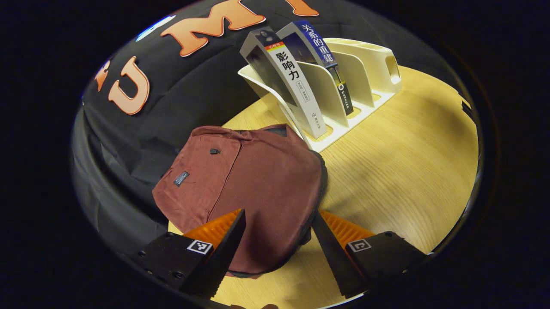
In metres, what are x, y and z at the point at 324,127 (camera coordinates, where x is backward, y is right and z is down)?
(-0.239, 0.095, -0.063)

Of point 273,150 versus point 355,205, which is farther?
point 273,150

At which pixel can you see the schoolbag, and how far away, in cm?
[253, 189], 21.6 cm

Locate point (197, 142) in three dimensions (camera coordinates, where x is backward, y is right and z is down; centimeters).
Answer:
(-36.2, -22.5, -5.0)

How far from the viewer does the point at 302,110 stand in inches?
8.34

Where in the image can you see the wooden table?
[408,171]

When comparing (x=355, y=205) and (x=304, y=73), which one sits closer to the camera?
(x=355, y=205)

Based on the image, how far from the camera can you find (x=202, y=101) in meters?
0.48

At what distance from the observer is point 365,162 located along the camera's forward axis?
6.78 inches

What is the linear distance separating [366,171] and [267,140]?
0.17 m

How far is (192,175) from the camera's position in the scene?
0.30 m

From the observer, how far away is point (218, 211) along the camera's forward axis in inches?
8.78

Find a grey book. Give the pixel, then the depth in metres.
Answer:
(292,81), 0.172 metres

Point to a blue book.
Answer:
(320, 51)

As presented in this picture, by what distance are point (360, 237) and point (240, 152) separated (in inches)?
10.19

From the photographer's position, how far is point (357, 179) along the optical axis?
166 mm

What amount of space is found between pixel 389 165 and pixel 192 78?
0.65 meters

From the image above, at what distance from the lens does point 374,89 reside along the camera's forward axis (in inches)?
9.24

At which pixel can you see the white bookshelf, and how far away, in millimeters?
[365,81], 169 millimeters

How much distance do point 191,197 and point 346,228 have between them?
0.30 metres

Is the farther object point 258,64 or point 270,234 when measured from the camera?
point 258,64

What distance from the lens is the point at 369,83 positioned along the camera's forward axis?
0.542 feet
